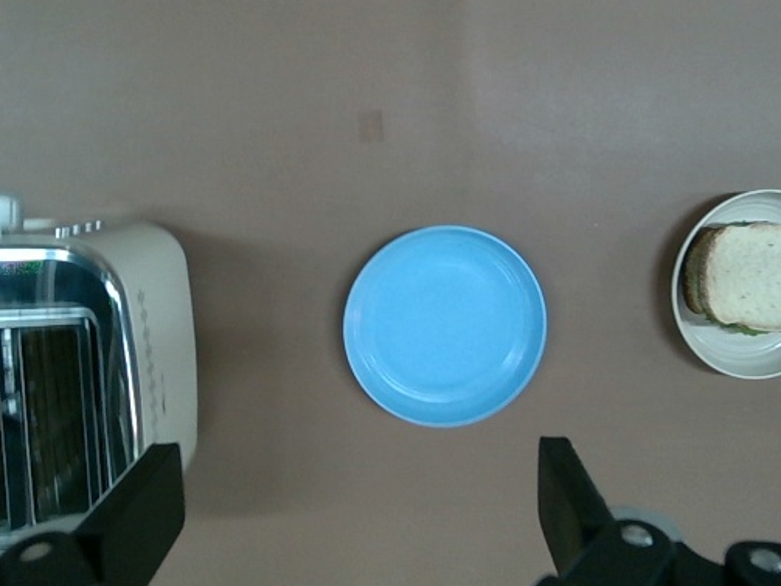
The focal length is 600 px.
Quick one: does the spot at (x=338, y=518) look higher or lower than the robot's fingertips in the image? lower
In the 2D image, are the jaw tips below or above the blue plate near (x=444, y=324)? below
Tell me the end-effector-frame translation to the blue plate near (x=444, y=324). 5.2 cm to the right, then 7.4 cm down, then 43.2 cm forward
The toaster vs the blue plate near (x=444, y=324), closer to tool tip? toaster
